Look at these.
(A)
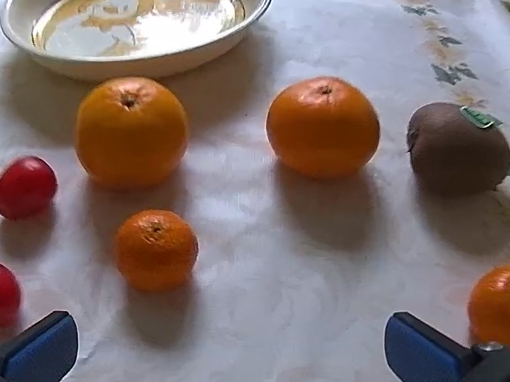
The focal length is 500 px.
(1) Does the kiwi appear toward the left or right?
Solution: Right.
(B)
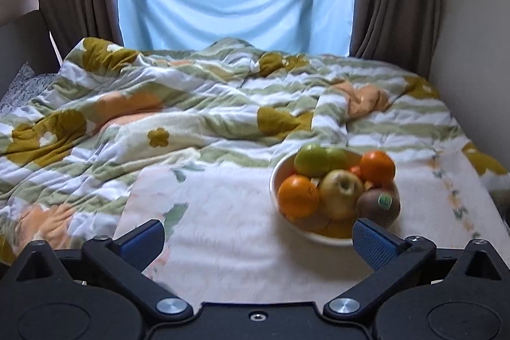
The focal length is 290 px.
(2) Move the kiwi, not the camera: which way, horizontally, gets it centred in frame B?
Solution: Left.
